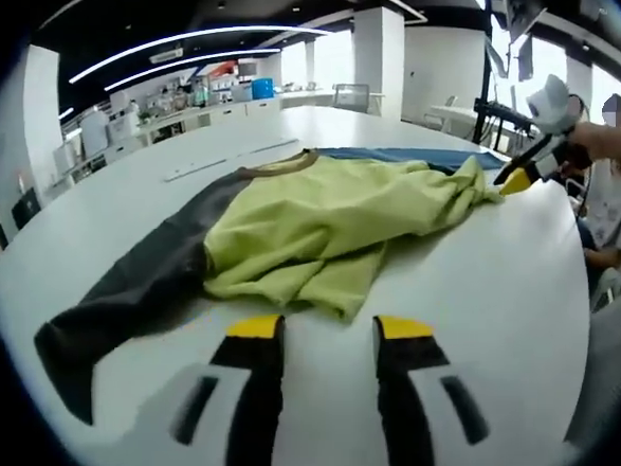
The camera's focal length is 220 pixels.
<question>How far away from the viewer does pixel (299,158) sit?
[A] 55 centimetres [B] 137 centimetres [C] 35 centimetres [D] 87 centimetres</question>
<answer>[C] 35 centimetres</answer>
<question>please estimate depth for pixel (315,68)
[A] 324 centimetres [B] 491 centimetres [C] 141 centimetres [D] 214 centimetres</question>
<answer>[B] 491 centimetres</answer>
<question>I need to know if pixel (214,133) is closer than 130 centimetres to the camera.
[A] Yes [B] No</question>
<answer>[A] Yes</answer>
